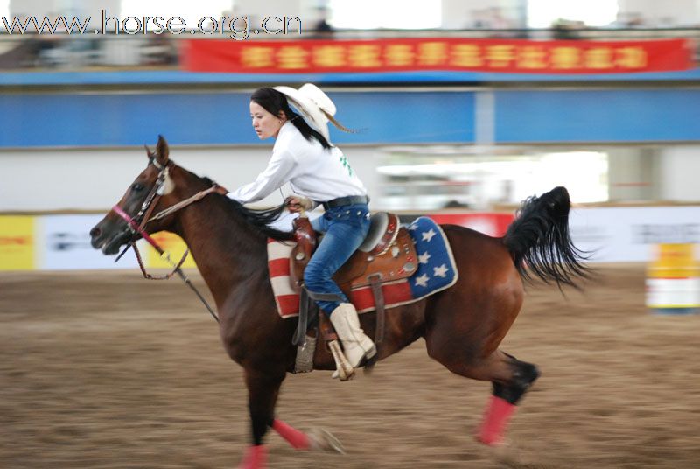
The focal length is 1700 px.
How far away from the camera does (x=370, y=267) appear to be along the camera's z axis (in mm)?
9742

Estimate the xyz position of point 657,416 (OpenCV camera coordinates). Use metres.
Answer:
(2.16, 1.28, 11.98)

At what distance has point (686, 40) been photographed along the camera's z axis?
35187mm

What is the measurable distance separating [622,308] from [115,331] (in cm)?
651

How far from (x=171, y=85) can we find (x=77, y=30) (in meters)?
2.40

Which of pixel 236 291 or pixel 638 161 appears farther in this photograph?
pixel 638 161

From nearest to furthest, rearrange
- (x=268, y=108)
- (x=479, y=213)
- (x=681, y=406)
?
(x=268, y=108), (x=681, y=406), (x=479, y=213)

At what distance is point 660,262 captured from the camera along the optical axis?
811 inches

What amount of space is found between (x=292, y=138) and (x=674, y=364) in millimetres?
6898

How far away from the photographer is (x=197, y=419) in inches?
477

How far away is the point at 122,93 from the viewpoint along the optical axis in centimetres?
3500

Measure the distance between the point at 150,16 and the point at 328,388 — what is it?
23.9 m

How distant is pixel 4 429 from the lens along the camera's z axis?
38.3ft

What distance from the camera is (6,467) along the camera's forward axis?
1003 cm

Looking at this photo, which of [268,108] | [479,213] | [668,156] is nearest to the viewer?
[268,108]

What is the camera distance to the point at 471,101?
117 ft

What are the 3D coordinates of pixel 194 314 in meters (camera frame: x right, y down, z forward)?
(-1.95, 1.01, 21.42)

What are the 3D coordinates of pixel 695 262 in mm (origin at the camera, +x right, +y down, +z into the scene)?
(4197, 346, 20719)

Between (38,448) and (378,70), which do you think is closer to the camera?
(38,448)

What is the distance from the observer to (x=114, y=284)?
86.6 ft

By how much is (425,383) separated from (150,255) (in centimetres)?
1464

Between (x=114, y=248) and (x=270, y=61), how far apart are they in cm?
2442
